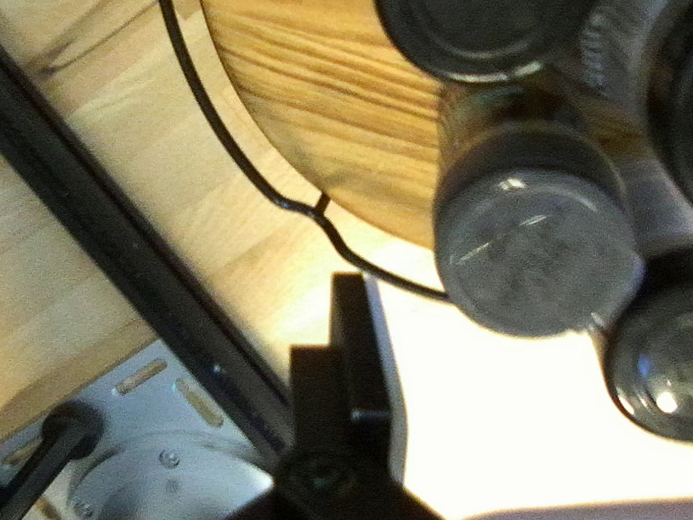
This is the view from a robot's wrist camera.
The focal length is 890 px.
Quick one: point column 35, row 60 nearer the lens than point column 653, row 64?
A: Yes
B: No
Answer: B
Which is closer to the camera if you compare point column 482, row 46 and point column 230, row 475?
A: point column 482, row 46
B: point column 230, row 475
Answer: A
distance from point column 653, row 64 to point column 482, row 46?
A: 0.015 m
B: 0.032 m
Answer: B
Estimate depth: point column 127, row 15.
A: 0.662 m
B: 2.840 m
C: 1.371 m
D: 0.320 m
Answer: D
Point column 230, row 475 from point column 277, row 392, distance?
A: 0.009 m
B: 0.020 m
C: 0.042 m
D: 0.088 m
Answer: C
Let me know the depth of point column 277, row 392.
A: 0.215 m
B: 0.375 m
C: 0.654 m
D: 0.124 m
Answer: B
